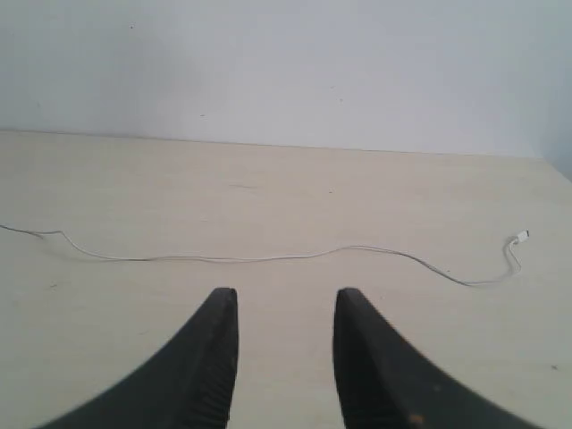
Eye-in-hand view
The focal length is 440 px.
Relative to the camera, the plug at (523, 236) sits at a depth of 51.3 cm.
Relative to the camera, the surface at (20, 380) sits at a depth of 32.0 cm.
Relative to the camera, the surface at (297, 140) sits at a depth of 69.9 cm.
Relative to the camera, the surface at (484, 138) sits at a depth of 68.7 cm.
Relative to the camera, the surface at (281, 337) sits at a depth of 36.6 cm.
